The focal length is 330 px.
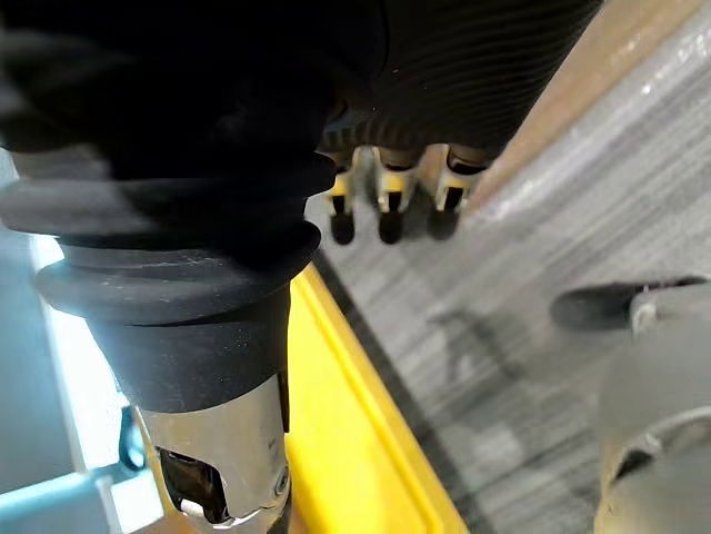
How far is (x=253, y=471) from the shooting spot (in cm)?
8.9

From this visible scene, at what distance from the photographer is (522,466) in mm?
557

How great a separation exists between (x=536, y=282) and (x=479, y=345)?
14.1cm

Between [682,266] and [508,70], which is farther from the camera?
[682,266]

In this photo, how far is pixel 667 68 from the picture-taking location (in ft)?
1.592

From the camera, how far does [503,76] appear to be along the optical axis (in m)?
0.080

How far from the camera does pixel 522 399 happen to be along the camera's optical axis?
561mm

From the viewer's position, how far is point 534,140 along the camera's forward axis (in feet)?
1.839

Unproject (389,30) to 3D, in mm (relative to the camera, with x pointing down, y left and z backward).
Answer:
(-47, -8, -63)

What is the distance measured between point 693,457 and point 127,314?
258 mm

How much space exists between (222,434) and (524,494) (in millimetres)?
653

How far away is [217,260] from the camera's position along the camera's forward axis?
0.060 metres

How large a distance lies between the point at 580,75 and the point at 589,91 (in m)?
0.029

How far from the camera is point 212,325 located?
6.5cm

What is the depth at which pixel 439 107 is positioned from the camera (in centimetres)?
9.3

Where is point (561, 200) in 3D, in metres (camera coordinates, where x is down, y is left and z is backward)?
(-0.128, -0.346, -0.544)

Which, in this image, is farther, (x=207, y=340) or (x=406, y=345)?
(x=406, y=345)

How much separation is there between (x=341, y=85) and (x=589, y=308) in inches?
23.68

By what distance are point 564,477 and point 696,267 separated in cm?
36.6

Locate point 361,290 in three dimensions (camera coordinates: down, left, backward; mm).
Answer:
(22, -30, -688)

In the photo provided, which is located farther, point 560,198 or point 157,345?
point 560,198
